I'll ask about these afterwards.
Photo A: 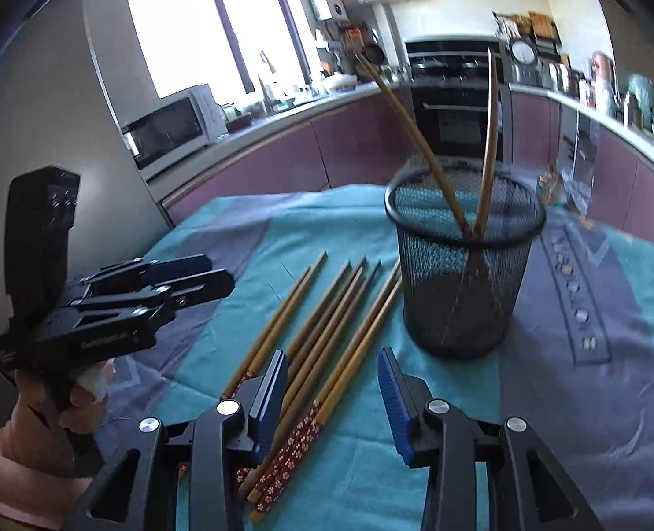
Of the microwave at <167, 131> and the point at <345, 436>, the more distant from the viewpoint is the microwave at <167, 131>.
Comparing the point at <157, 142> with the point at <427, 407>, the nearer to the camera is the point at <427, 407>.
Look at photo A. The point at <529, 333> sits 0.152 m from the camera.
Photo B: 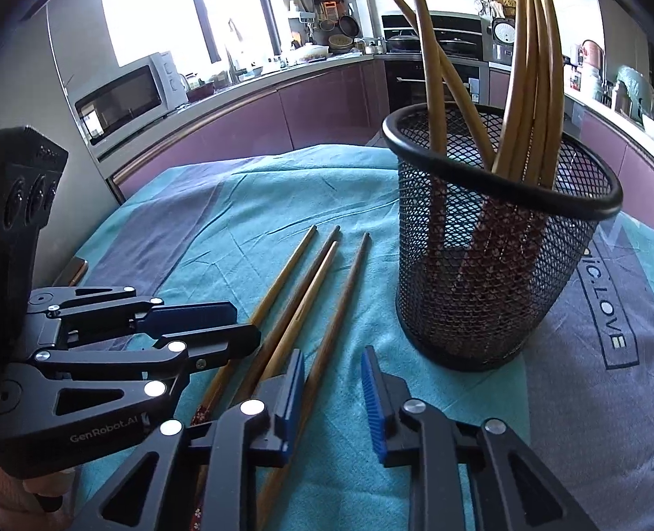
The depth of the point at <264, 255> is 0.196 m.
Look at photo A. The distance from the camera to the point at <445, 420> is 0.066 m.
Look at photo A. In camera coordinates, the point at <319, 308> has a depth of 0.221 m.
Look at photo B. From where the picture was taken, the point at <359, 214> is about 0.208 m away.
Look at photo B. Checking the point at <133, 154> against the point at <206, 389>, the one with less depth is the point at <206, 389>.
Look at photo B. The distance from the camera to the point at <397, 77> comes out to 1.779 m.
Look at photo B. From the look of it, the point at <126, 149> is 0.474 m from the camera.
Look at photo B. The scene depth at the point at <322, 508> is 0.078 m.
